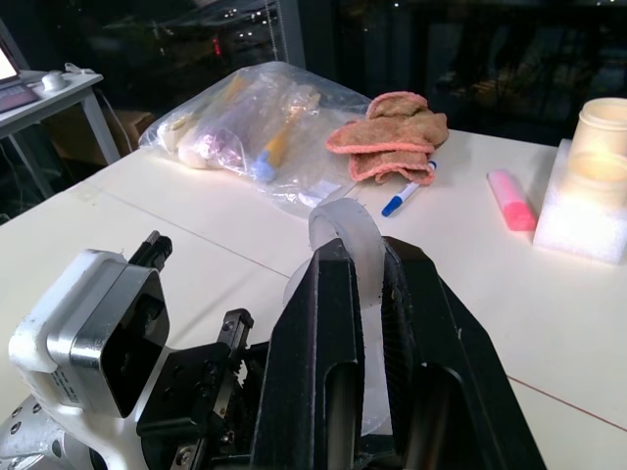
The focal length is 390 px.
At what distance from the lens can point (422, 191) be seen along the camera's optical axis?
1.755 feet

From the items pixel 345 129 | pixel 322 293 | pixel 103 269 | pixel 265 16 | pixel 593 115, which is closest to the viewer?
pixel 322 293

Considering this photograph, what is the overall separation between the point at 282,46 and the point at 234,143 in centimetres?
62.1

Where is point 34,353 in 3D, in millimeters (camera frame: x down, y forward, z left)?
(34, 109, 78)

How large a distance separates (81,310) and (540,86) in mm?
1051

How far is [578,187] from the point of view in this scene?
0.39 meters

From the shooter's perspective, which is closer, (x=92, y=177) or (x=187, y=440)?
(x=187, y=440)

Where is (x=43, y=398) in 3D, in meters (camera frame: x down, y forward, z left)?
(0.052, 0.123, 0.084)

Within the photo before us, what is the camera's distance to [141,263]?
16.1cm

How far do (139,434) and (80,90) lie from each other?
123.9cm

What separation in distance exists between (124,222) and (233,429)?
20.00 inches

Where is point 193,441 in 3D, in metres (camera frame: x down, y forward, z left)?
(0.078, 0.146, 0.043)

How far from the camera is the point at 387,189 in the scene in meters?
0.52

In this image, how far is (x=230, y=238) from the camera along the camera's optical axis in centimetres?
52.0

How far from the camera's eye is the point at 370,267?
0.09 meters

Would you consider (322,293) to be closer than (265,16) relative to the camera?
Yes

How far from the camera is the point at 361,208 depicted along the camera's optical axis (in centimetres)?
10.1

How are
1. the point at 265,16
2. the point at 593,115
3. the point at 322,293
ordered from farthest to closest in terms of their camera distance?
1. the point at 265,16
2. the point at 593,115
3. the point at 322,293

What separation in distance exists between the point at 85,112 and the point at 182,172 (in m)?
0.71

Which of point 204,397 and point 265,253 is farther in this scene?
point 265,253

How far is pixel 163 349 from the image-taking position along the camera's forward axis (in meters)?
0.17

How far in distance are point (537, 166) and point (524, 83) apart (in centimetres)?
50.1

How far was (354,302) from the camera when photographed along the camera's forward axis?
0.224ft
